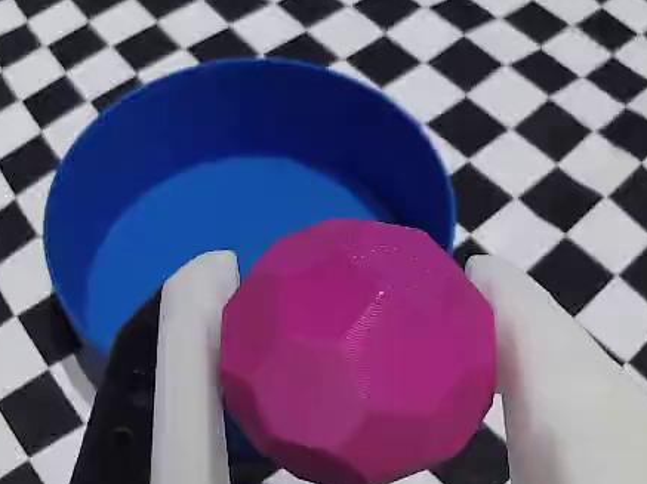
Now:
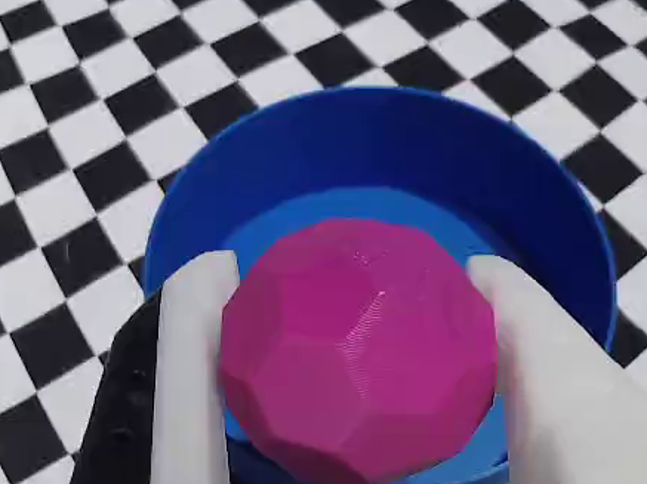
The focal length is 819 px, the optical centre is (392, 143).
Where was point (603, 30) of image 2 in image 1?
[472, 6]
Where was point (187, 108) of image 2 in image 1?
[93, 102]
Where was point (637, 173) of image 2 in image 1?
[501, 130]
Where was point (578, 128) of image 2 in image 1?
[444, 93]
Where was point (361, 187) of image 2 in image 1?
[243, 157]
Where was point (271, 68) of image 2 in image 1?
[166, 62]
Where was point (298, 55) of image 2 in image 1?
[190, 49]
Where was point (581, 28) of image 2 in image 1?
[451, 7]
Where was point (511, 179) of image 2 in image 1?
[368, 135]
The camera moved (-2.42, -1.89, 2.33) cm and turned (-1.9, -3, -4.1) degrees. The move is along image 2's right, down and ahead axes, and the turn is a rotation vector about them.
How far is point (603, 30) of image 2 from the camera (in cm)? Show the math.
Match in image 1: (472, 6)
Lens distortion: too large to triangulate
Depth: about 27.7 cm
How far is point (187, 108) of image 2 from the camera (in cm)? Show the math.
Match in image 1: (93, 102)
Lens distortion: too large to triangulate
Depth: about 24.3 cm
